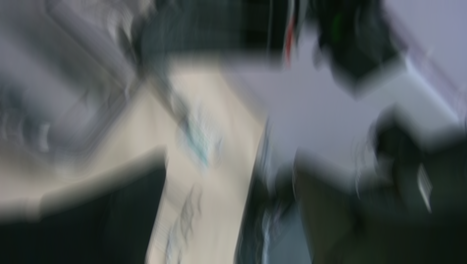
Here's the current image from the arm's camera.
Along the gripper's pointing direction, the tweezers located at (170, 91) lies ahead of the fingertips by 1.8 cm.
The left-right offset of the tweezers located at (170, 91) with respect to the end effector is 3.1 cm left.
